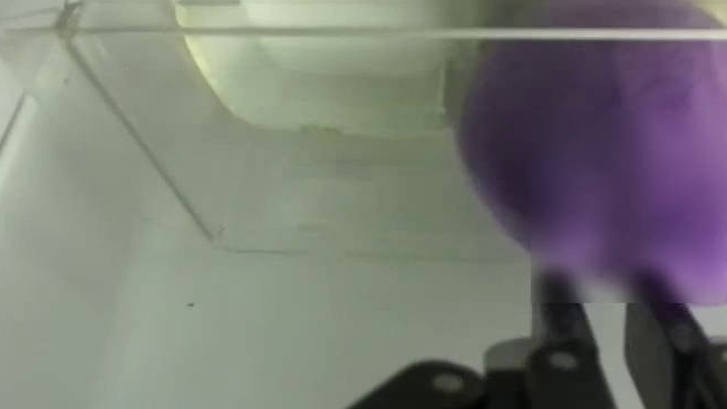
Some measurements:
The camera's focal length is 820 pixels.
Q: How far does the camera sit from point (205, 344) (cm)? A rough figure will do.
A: 28 cm
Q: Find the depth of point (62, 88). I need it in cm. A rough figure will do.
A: 24 cm
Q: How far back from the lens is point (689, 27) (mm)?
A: 170 mm
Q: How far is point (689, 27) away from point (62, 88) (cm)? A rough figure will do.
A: 17 cm
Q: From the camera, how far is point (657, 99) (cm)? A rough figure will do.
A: 17 cm
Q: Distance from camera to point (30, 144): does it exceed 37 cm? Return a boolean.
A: False
